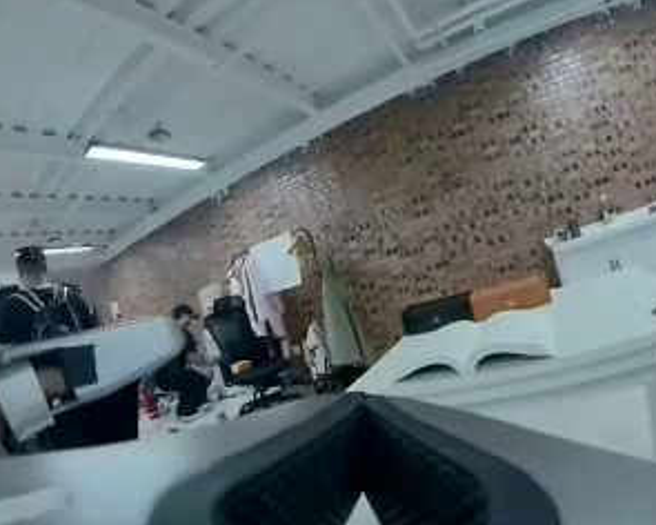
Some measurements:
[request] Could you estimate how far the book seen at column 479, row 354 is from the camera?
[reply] Around 0.61 m.
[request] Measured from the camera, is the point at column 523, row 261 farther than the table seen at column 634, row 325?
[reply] Yes.
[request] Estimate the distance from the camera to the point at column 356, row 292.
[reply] About 3.18 m.
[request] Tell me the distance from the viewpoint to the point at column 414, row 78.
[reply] I'd say 2.63 m.
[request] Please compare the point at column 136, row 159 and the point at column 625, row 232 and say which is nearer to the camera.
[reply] The point at column 625, row 232, by the look of it.
